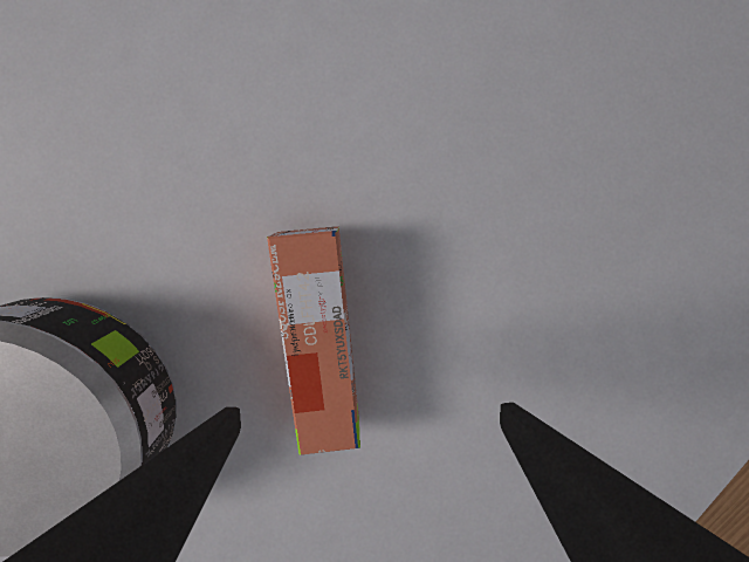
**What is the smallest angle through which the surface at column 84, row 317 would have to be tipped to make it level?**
90 deg.

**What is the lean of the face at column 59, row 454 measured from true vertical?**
90 deg.

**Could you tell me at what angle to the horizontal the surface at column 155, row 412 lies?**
90 deg.

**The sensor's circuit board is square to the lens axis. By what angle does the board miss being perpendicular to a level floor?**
77 deg.

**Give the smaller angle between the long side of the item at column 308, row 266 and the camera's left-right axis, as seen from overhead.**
85 deg.

